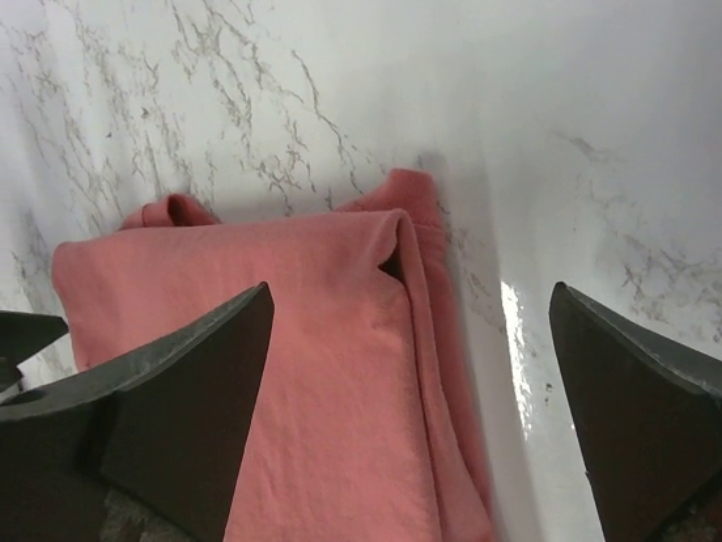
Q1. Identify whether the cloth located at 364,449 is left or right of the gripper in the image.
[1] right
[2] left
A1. 2

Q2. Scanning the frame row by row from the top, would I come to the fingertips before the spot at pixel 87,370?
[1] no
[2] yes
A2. 2

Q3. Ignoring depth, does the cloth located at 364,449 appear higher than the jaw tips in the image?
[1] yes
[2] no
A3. 2

